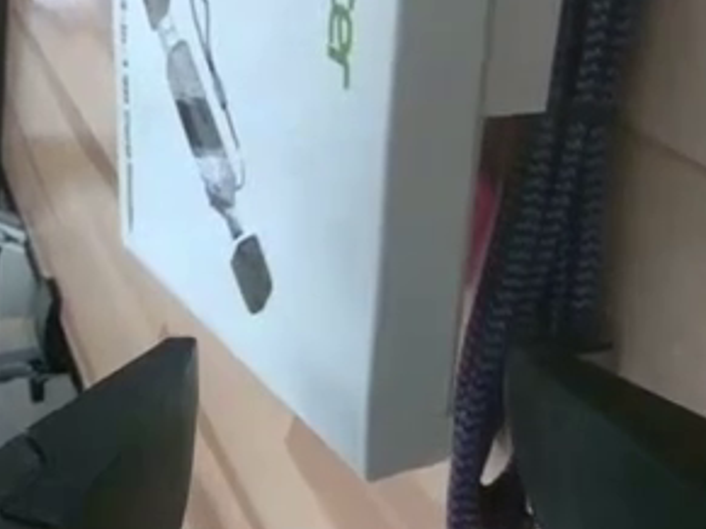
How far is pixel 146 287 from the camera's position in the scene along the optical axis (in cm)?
33.5

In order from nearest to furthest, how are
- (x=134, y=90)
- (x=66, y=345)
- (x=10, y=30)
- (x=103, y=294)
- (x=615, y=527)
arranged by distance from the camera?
1. (x=615, y=527)
2. (x=134, y=90)
3. (x=103, y=294)
4. (x=66, y=345)
5. (x=10, y=30)

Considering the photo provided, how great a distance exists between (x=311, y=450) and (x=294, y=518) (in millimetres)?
26

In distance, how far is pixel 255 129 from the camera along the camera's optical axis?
124mm

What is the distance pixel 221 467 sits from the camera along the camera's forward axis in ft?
0.916

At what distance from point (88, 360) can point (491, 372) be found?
33.6 cm

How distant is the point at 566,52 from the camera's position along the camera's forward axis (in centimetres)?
12.1

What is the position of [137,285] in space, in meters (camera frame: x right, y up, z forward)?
(-0.096, -0.009, 0.345)

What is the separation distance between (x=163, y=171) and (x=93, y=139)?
0.252m

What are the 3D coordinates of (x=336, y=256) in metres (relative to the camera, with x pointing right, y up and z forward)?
(-0.003, 0.001, 0.112)

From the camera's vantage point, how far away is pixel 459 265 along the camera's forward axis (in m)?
0.111

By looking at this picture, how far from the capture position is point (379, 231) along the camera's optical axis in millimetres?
104

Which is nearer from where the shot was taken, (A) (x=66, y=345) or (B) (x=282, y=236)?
(B) (x=282, y=236)

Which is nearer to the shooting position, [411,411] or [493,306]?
[411,411]

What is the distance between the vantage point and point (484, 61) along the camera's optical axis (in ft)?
0.355

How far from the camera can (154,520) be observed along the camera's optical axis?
0.082 m

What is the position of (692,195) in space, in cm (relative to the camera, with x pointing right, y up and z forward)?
(5.0, 1.0, 12.2)

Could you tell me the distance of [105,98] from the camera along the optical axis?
1.195 ft

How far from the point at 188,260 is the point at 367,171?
6.2 cm

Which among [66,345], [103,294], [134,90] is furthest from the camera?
[66,345]

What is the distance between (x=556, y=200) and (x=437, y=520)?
0.083 meters
